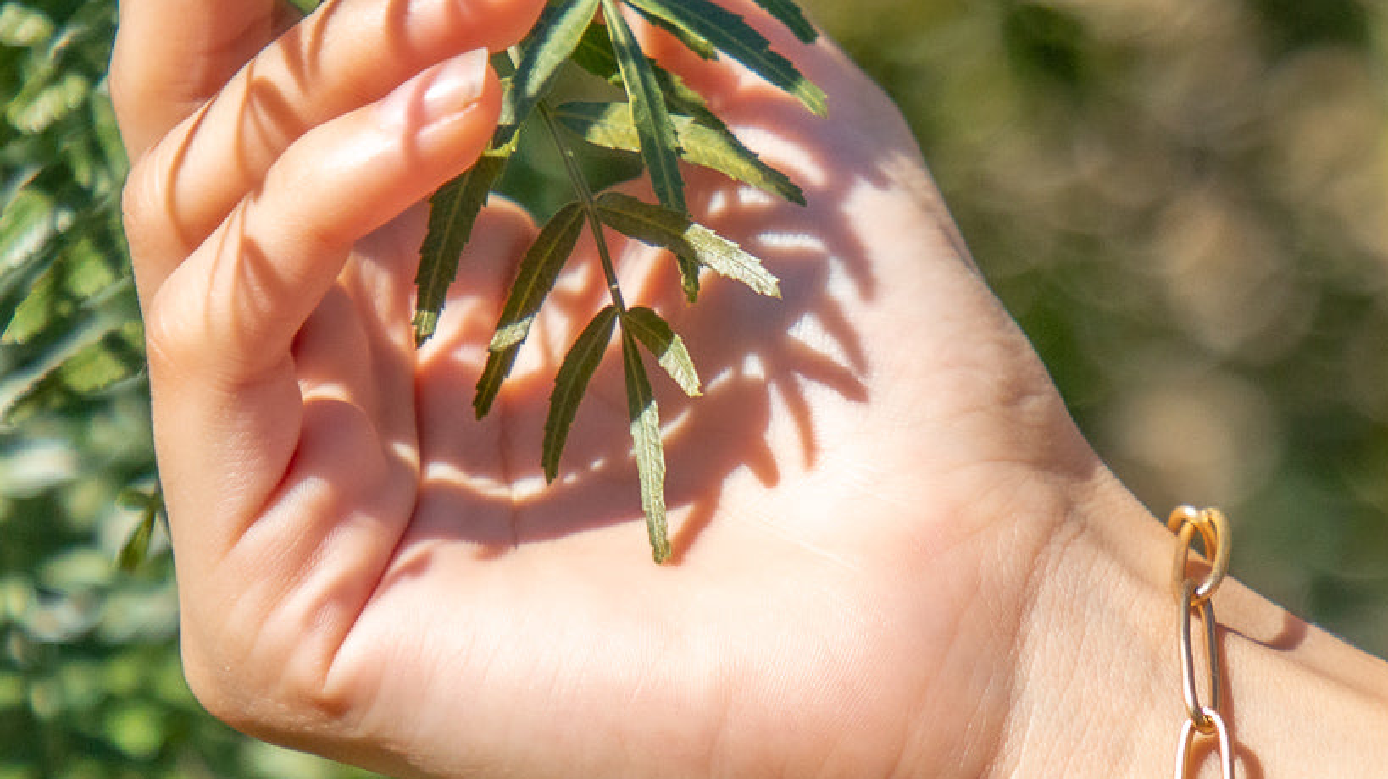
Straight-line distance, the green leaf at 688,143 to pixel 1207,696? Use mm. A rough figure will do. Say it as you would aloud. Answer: Eighty-seven millimetres
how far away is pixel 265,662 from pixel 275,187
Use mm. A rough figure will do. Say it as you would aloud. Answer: Fifty-one millimetres
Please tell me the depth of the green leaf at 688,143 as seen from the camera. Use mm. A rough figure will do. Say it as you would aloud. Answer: Two hundred twenty-four millimetres
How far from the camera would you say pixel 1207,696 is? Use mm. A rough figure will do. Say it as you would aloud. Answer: Two hundred sixty-nine millimetres
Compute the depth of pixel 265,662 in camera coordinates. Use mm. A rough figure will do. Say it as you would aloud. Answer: Two hundred fifty-five millimetres
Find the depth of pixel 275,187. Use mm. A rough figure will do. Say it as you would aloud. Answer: Two hundred thirty-one millimetres
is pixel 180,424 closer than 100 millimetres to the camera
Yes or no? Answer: No
